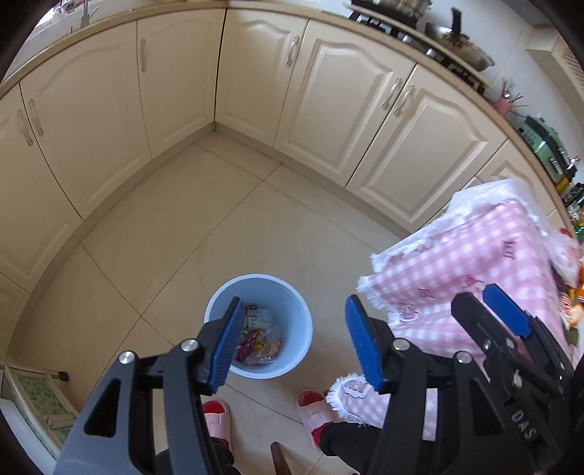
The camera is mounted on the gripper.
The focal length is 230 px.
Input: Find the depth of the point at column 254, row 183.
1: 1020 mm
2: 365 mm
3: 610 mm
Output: 1: 1020 mm
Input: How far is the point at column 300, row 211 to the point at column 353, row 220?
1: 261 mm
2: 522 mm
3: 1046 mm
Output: 1: 261 mm
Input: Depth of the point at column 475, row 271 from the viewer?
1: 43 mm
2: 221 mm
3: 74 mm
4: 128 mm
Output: 2: 221 mm
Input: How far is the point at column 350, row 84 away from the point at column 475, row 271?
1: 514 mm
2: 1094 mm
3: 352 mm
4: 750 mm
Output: 4: 750 mm
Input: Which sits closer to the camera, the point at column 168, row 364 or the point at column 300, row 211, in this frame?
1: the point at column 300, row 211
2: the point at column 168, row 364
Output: 2: the point at column 168, row 364
